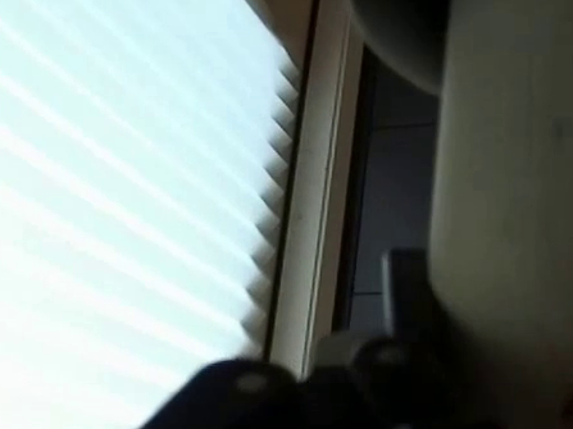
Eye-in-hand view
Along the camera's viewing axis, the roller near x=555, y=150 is 13.8 centimetres out.
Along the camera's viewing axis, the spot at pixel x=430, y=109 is 149.0 centimetres out.
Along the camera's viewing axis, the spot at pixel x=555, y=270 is 13.4 centimetres out.
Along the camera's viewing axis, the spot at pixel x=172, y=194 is 117.9 centimetres out.
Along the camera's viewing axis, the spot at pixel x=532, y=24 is 14.3 centimetres out.
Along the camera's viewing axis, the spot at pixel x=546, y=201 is 13.6 centimetres out.
